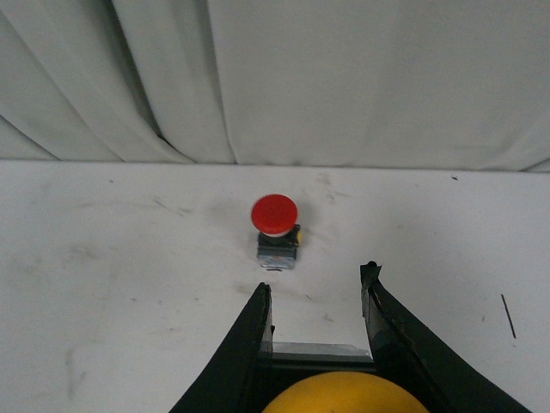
Q: Taking depth into account, what's the distance between point (335, 160) and the yellow button at (344, 394)? I need it in millimeters. Digits only.
A: 333
Q: Determine the distance from point (440, 265) to point (102, 343). I need it in millimeters. Digits only.
A: 313
Q: What depth does the camera see point (152, 112) at? I need it in millimeters. Digits only.
A: 323
Q: I'd like the distance from the camera to the yellow button at (344, 394). I need it in millimeters. Digits only.
A: 63
